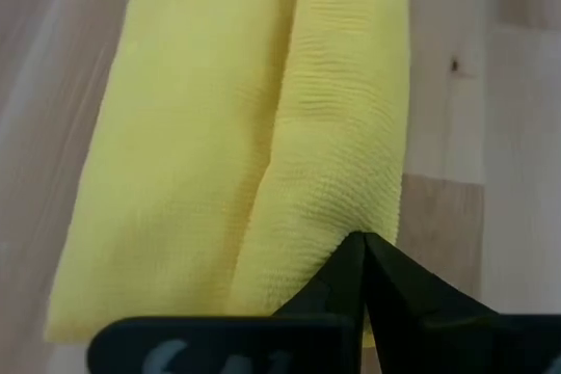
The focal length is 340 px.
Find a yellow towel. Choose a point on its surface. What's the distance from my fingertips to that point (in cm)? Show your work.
Where the fingertips would meet: at (359, 249), depth ≈ 11.0 cm
Yellow towel: at (245, 159), depth ≈ 10.8 cm
Ahead = object depth − fingertip depth = 10.8 − 11.0 = -0.2 cm
Right of the fingertips ≈ -3.7 cm
Down from the fingertips ≈ -2.9 cm
Total distance = √(ahead² + right² + down²) = √((-0.2)² + (-3.7)² + (-2.9)²) = 4.7 cm
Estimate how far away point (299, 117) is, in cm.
9.9
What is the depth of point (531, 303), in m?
0.117
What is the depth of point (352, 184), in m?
0.095
